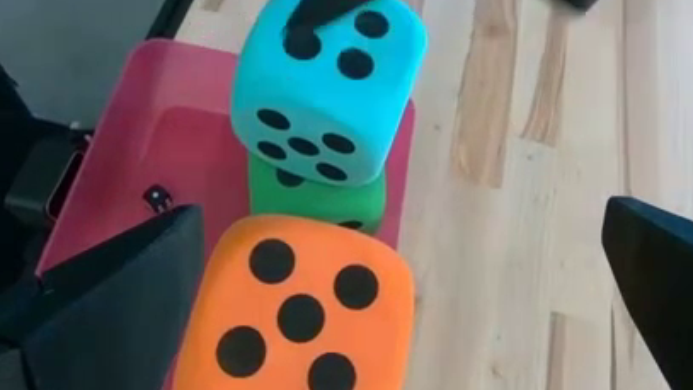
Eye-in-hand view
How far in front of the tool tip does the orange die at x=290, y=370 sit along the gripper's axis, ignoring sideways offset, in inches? Approx. 2.1 in.
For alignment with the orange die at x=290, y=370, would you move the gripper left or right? From what I can see, left.
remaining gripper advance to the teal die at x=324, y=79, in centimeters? 14.4 cm more.
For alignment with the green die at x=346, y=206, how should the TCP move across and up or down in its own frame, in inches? Shift 0.8 in to the left and 3.5 in down.
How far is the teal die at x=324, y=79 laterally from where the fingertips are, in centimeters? About 2.9 cm to the left.
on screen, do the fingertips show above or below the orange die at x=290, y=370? In the image, the fingertips are above the orange die at x=290, y=370.
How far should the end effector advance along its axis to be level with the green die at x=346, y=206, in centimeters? Around 18.1 cm forward.
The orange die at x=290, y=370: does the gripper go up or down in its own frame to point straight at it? It's down in the gripper's frame.
